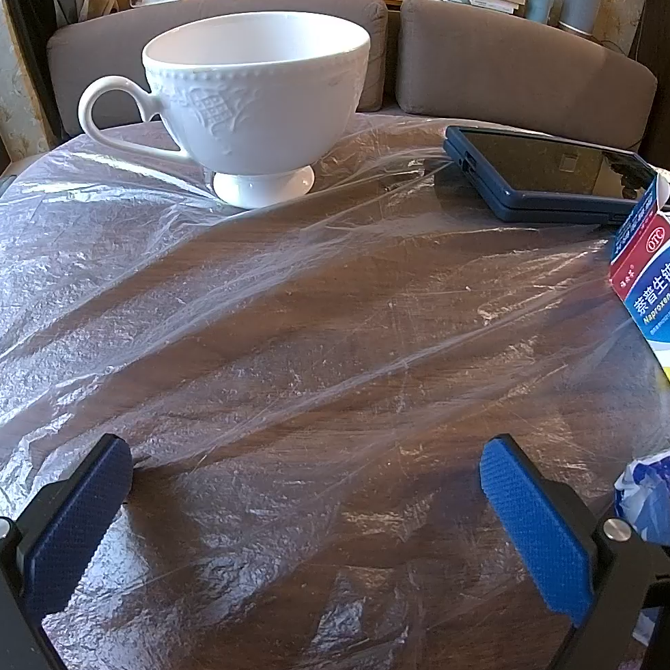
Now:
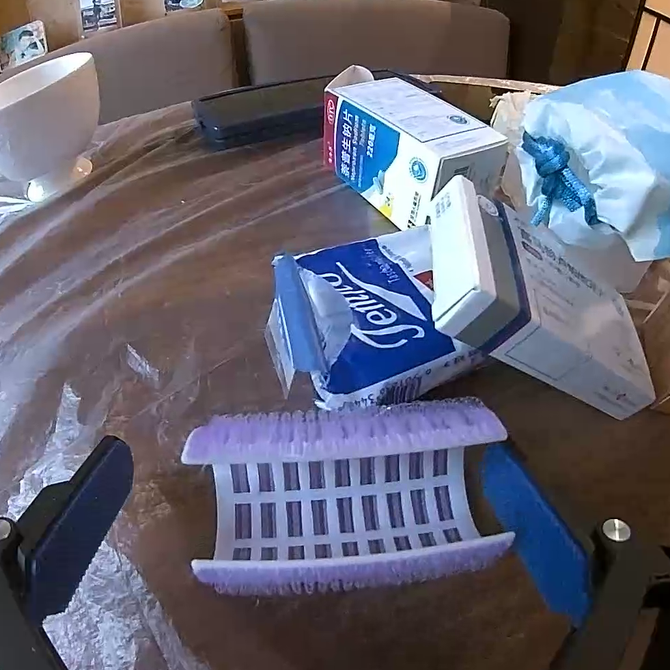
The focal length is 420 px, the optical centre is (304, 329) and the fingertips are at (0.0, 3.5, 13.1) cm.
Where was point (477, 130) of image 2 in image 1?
out of view
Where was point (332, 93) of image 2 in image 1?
[665, 220]
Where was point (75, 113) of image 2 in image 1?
[336, 110]
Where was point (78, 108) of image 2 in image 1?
[340, 104]
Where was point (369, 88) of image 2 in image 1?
out of view
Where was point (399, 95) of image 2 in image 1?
out of view
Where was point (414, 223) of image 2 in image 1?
out of view
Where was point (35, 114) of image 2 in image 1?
[286, 93]
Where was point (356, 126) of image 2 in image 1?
out of view
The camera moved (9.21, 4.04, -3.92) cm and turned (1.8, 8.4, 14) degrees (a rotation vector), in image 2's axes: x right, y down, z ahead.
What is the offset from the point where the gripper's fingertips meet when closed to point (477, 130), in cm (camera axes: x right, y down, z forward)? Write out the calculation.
Match in image 1: out of view, so can't triangulate
Depth by eye ≈ 14.6 cm
Right of the camera ≈ 7.0 cm
Down from the camera ≈ -8.1 cm
From the fingertips = (right, down, depth) − fingertips = (7.0, -8.1, 14.6) − (0.0, 3.5, 13.1) = (7.0, -11.6, 1.5) cm
Would the fingertips close on that exact spot? no
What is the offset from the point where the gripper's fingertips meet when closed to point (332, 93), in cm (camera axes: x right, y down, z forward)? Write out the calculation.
Match in image 1: (665, 220)
Lens distortion: too large to triangulate
Depth by eye ≈ 16.9 cm
Right of the camera ≈ 1.3 cm
Down from the camera ≈ -10.7 cm
From the fingertips = (right, down, depth) − fingertips = (1.3, -10.7, 16.9) − (0.0, 3.5, 13.1) = (1.3, -14.2, 3.8) cm
Would the fingertips close on that exact spot? no
